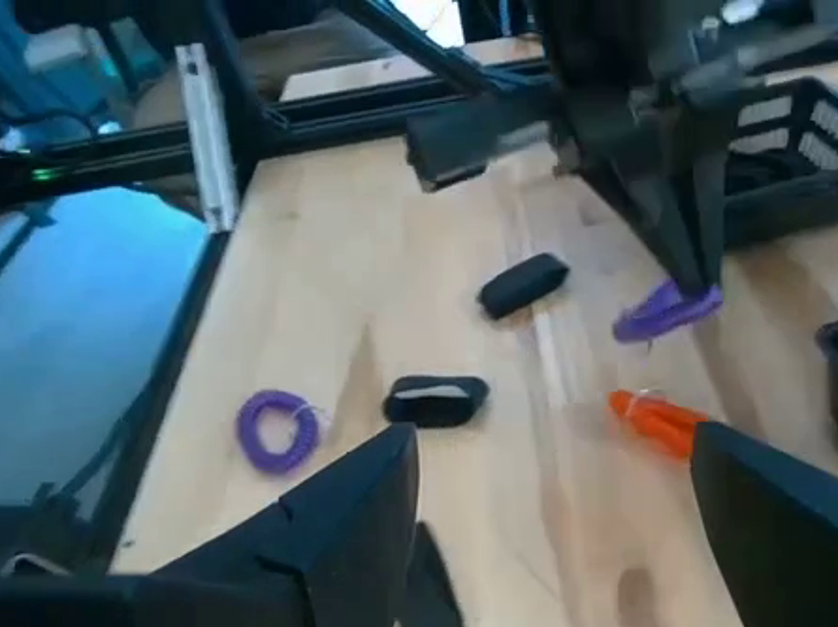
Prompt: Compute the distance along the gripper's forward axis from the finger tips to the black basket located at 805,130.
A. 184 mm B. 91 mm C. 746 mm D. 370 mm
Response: D.

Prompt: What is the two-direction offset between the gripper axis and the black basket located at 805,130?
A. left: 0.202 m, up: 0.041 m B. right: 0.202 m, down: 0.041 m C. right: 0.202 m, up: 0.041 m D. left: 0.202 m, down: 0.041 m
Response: C.

